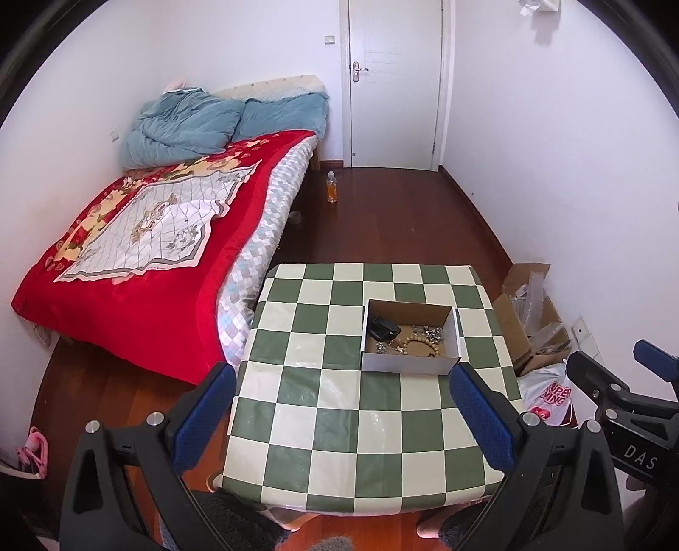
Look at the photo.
In the comparison between pixel (220, 189) and pixel (414, 235), the closer to the camera is pixel (220, 189).
Pixel (419, 155) is farther from the camera than pixel (276, 90) by 1.8 feet.
Comparing pixel (184, 425) with pixel (168, 384), the object at greater depth is pixel (168, 384).
Pixel (326, 90) appears at a camera distance of 5.8 feet.
Straight-line distance, pixel (276, 90) to pixel (326, 90): 1.4 feet.
